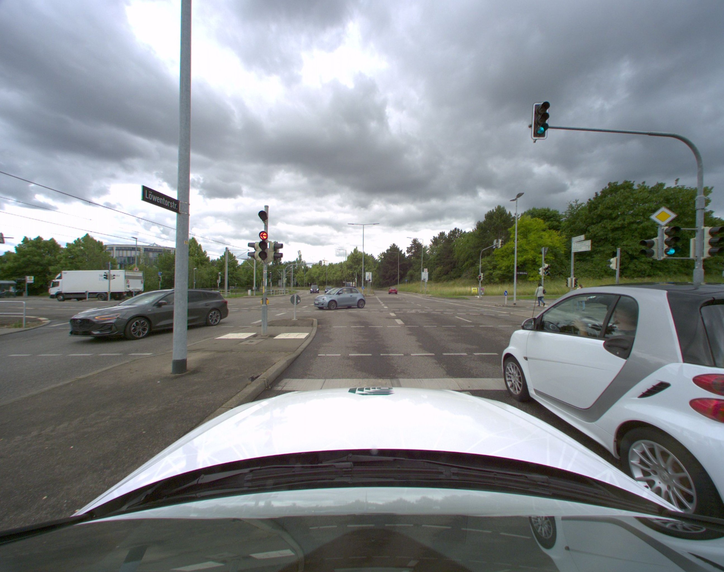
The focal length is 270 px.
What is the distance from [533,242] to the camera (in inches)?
1748

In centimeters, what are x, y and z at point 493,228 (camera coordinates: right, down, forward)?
(2404, -1035, 5129)

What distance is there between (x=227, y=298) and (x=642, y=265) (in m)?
54.7

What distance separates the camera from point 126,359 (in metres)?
5.72

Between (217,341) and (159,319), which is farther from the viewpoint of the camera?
(159,319)

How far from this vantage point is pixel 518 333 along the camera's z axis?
11.6 feet

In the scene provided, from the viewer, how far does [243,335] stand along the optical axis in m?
8.20

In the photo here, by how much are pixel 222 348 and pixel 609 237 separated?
2241 inches

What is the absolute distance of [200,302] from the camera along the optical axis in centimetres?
1005

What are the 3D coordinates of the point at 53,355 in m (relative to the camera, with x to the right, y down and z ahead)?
(-7.19, 1.61, 6.20)

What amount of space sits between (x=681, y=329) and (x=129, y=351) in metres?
9.15

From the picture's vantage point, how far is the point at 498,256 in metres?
49.7

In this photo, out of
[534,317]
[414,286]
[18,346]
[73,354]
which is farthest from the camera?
[414,286]

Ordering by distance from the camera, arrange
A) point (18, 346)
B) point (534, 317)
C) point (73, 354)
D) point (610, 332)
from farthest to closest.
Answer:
1. point (18, 346)
2. point (73, 354)
3. point (534, 317)
4. point (610, 332)

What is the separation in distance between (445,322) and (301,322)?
5768 mm

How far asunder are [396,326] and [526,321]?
22.2 feet

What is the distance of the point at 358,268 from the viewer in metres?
62.1

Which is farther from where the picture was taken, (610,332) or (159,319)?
(159,319)

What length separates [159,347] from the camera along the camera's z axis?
689cm

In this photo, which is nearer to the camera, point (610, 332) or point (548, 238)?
point (610, 332)

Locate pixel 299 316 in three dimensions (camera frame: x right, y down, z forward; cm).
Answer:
(-344, 158, 1368)

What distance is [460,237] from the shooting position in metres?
59.1

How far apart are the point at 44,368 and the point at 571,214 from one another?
67.3 m
